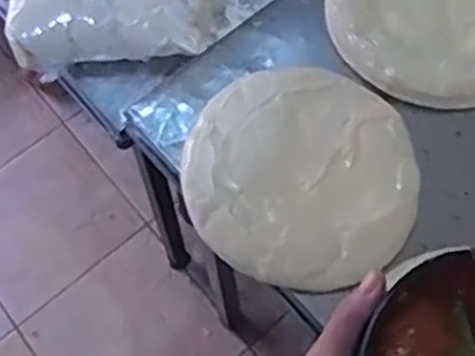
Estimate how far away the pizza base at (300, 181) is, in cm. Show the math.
Endpoints: (179, 178), (421, 178)
Physical span ≈ 20.3 cm
Apparent span = 421 - 179 = 242 px
Focal length ≈ 740 px
Distance = focal length * physical span / apparent span = 740 * 20.3 / 242 = 62.1 cm
